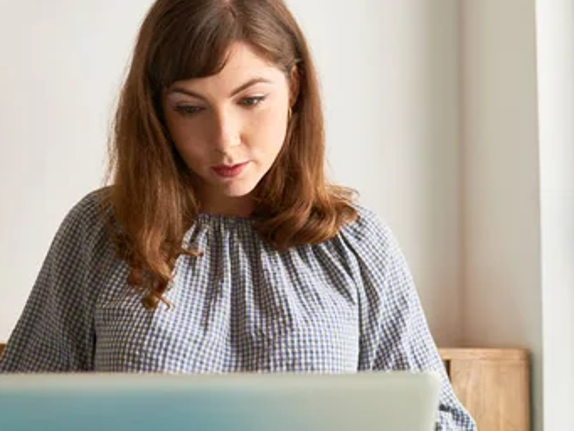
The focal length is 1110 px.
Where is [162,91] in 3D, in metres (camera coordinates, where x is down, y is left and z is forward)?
(-0.14, 0.15, 1.30)

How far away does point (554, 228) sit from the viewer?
2.17 meters

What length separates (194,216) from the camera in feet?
4.50

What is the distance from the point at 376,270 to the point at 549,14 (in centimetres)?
107

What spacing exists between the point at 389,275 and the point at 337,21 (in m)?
1.18

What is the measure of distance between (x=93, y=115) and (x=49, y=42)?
167mm

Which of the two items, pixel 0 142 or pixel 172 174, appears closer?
pixel 172 174

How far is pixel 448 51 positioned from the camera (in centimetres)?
253

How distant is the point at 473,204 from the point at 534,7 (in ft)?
1.53

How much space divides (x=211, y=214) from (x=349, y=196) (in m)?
0.19

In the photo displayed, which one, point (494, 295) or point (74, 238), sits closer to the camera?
point (74, 238)

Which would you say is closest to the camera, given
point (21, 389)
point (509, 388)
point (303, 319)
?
point (21, 389)

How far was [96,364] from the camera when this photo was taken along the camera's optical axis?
1.30 meters

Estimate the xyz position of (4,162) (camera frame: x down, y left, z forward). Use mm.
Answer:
(-104, 548, 2190)

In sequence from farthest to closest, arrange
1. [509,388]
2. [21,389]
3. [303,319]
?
[509,388], [303,319], [21,389]

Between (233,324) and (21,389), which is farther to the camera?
(233,324)

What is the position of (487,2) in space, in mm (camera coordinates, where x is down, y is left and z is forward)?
(-471, -443, 2423)

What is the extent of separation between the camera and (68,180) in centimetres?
223

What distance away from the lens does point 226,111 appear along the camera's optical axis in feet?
4.12

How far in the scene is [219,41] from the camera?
1.26m

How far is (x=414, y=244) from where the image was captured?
2457mm

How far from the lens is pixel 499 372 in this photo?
212cm

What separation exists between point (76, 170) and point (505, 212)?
0.88 m
